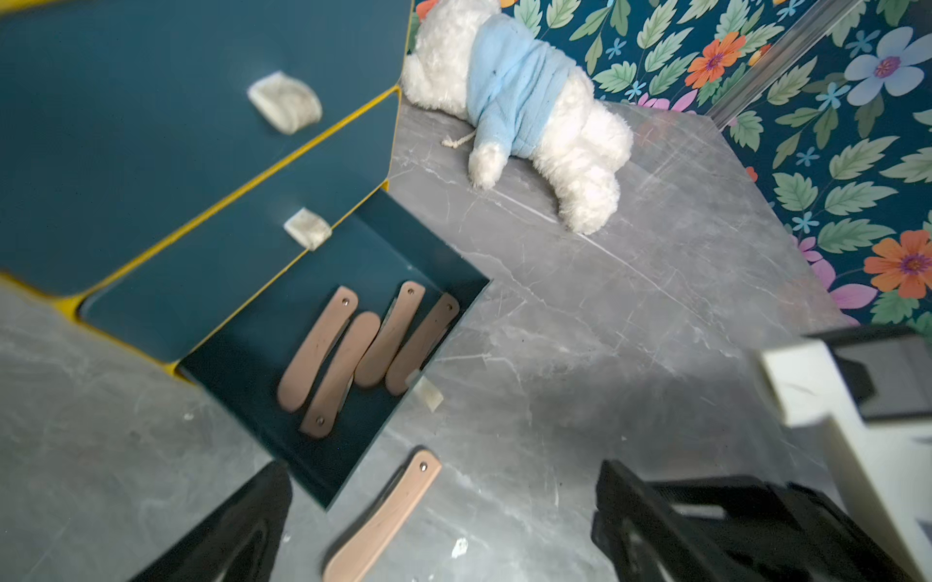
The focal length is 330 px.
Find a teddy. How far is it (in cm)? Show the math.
Location: (480, 71)
Edge pixels: (417, 36), (618, 200)
Size in the image = √((618 - 417)² + (200 - 36)²) = 259 px
True size ≈ 28.7 cm
Depth = focal length × true size / size in the image = 330 × 28.7 / 259 = 36.6 cm
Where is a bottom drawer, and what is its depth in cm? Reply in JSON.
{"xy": [380, 251], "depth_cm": 32.3}
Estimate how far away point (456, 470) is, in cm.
26.0
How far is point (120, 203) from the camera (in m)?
0.104
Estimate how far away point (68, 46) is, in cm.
7.5
